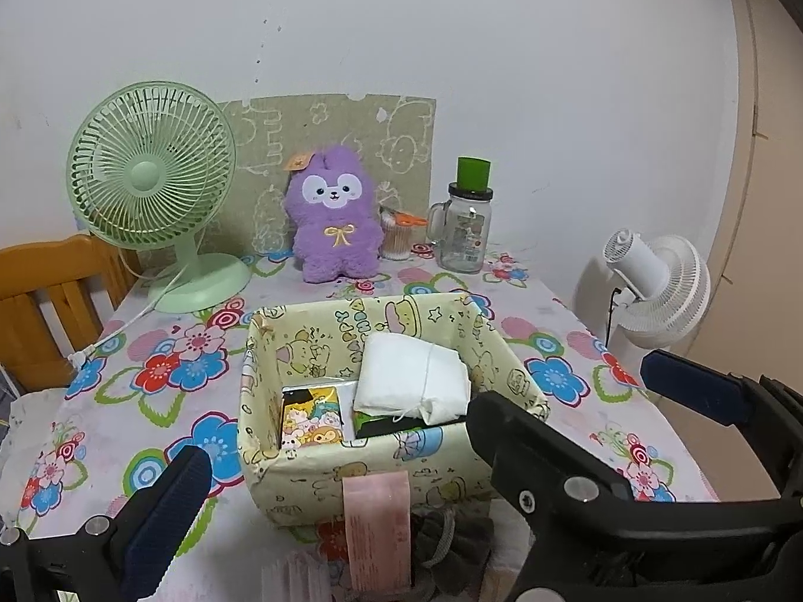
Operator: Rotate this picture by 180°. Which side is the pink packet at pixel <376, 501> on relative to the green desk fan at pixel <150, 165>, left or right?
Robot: left
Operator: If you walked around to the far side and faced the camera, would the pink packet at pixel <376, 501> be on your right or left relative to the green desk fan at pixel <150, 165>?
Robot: left
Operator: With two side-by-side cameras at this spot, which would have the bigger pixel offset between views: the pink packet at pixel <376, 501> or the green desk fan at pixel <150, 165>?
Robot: the pink packet
